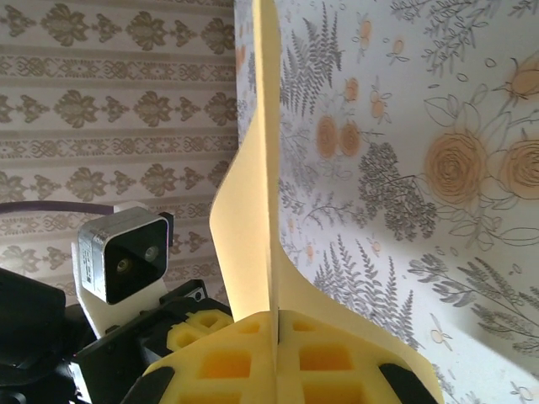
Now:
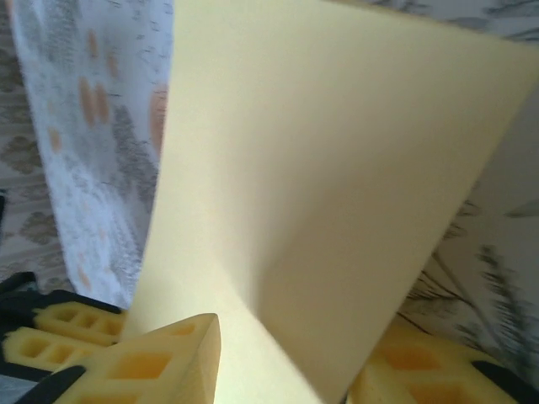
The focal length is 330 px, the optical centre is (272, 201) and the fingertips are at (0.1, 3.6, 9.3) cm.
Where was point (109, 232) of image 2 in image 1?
[324, 252]
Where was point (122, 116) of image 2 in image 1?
[380, 152]
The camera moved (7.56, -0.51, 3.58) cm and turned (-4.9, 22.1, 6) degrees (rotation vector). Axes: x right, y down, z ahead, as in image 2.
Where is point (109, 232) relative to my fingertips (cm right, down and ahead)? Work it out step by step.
In image 1: (324, 252)
Lens distortion: small
Corrected for the turn = (324, 252) rotated by (4.9, -22.1, -6) degrees = (199, 225)
Disparity in x = 199 - 109 = 90 px
Pixels from centre = 199 - 272 = -73 px
Depth = (focal length · move right - pixels from centre · move ahead) / disparity = (330 · 7.56 - (-73) · 3.58) / 90 = (2494.8 - (-261.34)) / 90 = 2756.14 / 90 = 30.6 cm
Right of the camera = (x - centre x) · depth / focal length = (109 - 272) · 30.6 / 330 = -15.1 cm
Down from the camera = (y - centre y) · depth / focal length = (232 - 201) · 30.6 / 330 = 2.9 cm
From the fingertips = (right, down, depth) - fingertips = (-15.1, 2.9, 30.6) - (0.1, 3.6, 9.3) = (-15.2, -0.7, 21.3) cm
Between the fingers? no
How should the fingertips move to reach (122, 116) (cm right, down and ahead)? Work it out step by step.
In image 1: (380, 152)
Lens distortion: small
Corrected for the turn = (380, 152) rotated by (4.9, -22.1, -6) degrees = (243, 121)
Disparity in x = 243 - 122 = 121 px
Pixels from centre = 243 - 272 = -29 px
Depth = (focal length · move right - pixels from centre · move ahead) / disparity = (330 · 7.56 - (-29) · 3.58) / 121 = (2494.8 - (-103.82)) / 121 = 2598.62 / 121 = 21.5 cm
Right of the camera = (x - centre x) · depth / focal length = (122 - 272) · 21.5 / 330 = -9.8 cm
Down from the camera = (y - centre y) · depth / focal length = (116 - 201) · 21.5 / 330 = -5.5 cm
From the fingertips = (right, down, depth) - fingertips = (-9.8, -5.5, 21.5) - (0.1, 3.6, 9.3) = (-9.9, -9.1, 12.2) cm
Between the fingers? no
